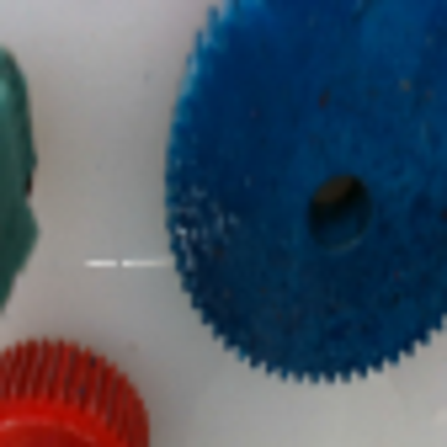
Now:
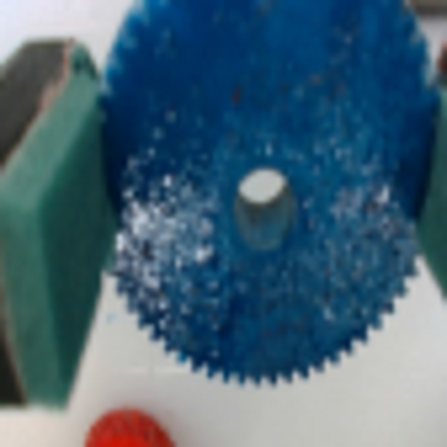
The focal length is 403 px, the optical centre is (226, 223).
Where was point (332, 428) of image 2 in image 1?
out of view
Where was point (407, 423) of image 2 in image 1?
out of view
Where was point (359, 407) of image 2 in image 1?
out of view
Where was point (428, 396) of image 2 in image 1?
out of view
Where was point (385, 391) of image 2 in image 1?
out of view
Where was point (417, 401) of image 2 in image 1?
out of view
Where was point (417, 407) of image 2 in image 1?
out of view
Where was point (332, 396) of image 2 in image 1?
out of view
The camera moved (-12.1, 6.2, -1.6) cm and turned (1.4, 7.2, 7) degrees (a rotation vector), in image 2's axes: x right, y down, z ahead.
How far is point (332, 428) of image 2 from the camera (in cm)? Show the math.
Match in image 1: out of view, so can't triangulate
Estimated depth ~ 36.9 cm
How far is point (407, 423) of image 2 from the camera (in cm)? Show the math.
Match in image 1: out of view, so can't triangulate
Estimated depth ~ 38.0 cm
